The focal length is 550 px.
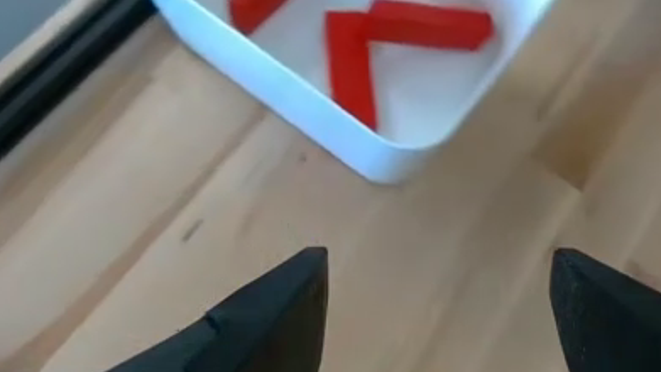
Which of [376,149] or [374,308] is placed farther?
[374,308]

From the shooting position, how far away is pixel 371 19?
32.1 cm

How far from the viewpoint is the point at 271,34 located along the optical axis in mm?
343

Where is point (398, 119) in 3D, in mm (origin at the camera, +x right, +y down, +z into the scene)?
(41, -40, 326)

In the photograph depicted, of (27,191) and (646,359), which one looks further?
(27,191)

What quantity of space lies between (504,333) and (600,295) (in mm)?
227

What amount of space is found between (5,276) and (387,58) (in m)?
0.241

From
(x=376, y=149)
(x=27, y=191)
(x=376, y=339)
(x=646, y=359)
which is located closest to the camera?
(x=646, y=359)

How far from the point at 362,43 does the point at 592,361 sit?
267mm

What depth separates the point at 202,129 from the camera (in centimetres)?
32.9

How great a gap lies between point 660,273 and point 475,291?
4.45 inches

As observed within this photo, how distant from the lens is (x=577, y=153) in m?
0.324

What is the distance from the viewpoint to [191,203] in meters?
0.316

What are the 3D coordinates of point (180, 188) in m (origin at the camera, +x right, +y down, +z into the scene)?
(-0.083, 0.001, 0.319)

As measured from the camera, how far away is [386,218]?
12.30 inches

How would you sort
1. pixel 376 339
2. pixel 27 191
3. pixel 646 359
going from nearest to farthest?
pixel 646 359, pixel 376 339, pixel 27 191

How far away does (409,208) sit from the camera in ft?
1.031

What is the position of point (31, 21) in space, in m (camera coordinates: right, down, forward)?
(-0.690, -0.385, 1.359)

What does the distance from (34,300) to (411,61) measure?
0.246 meters

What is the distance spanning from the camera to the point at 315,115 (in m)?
0.278

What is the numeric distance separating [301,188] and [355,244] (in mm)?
45

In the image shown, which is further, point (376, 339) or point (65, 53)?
point (65, 53)

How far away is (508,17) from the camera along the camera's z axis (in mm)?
314
